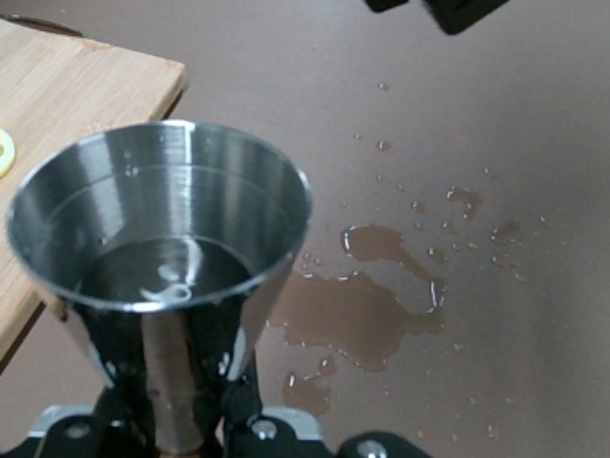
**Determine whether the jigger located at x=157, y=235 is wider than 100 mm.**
no

